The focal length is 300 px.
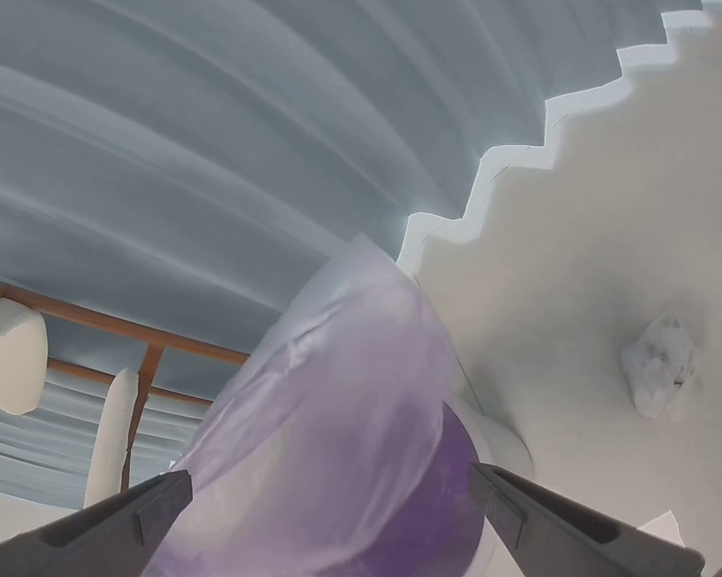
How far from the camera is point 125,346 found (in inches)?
20.88

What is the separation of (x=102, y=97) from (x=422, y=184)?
513 millimetres

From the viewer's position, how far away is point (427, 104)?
16.98 inches

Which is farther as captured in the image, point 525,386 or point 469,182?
point 469,182

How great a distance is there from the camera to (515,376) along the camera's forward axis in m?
0.396

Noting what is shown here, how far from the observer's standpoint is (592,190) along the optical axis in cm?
41.2

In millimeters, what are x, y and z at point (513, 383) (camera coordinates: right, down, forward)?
(223, 132, 393)

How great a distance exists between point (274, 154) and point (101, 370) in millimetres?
646

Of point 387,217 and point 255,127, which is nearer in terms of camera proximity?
point 255,127

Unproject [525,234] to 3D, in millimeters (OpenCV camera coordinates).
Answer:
(271, -94, 464)

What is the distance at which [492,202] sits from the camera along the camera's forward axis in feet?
1.748

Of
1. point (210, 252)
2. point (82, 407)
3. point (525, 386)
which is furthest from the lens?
point (82, 407)

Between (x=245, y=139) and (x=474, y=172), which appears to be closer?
(x=245, y=139)

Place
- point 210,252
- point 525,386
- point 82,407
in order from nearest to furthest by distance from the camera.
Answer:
point 525,386 < point 210,252 < point 82,407

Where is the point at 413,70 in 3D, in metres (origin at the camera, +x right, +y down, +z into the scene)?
(0.081, -0.317, 0.387)

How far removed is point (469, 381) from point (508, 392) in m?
0.066

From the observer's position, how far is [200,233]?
47.2cm

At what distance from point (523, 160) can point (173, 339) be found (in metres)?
0.735

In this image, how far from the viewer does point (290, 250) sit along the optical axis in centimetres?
56.4

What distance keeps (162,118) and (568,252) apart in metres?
0.611

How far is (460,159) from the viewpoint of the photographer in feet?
1.721

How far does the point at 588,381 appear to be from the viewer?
317 mm

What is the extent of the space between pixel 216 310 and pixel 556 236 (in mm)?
619
